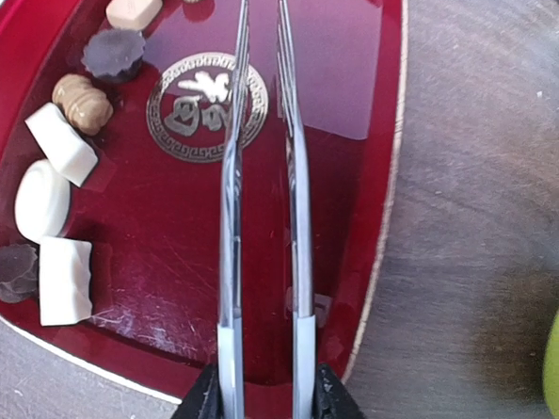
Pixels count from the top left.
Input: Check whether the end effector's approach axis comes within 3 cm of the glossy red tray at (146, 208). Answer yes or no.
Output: no
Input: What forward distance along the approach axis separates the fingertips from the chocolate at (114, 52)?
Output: 7.5 cm
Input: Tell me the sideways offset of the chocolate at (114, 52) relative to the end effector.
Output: left 6.8 cm
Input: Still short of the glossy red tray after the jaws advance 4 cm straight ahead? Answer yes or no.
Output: yes
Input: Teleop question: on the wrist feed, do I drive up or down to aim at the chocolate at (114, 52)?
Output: up
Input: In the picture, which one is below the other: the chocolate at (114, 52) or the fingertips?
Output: the fingertips
